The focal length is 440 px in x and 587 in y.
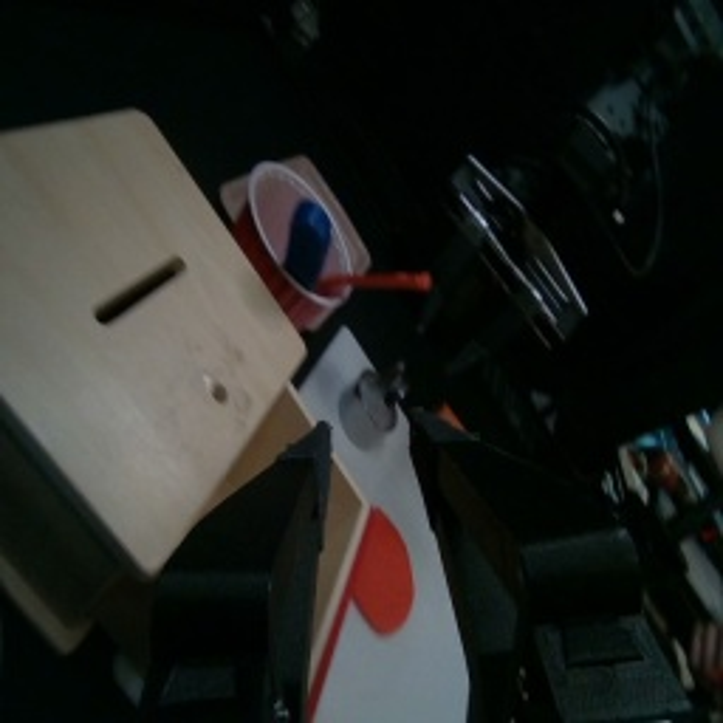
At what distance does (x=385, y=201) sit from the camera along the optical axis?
0.641 meters

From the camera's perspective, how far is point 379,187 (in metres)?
0.640
